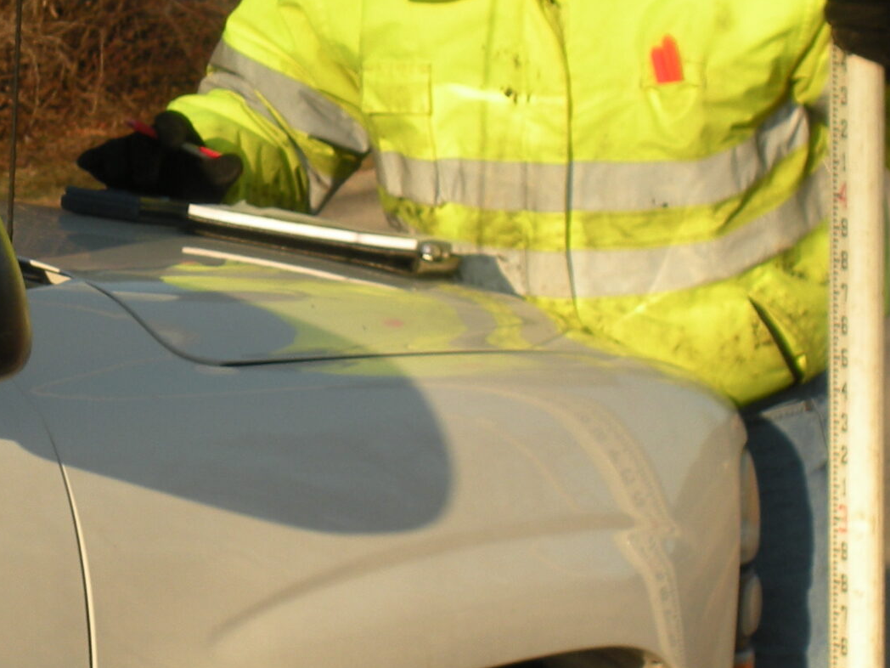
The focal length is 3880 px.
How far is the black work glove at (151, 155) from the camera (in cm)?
400.0
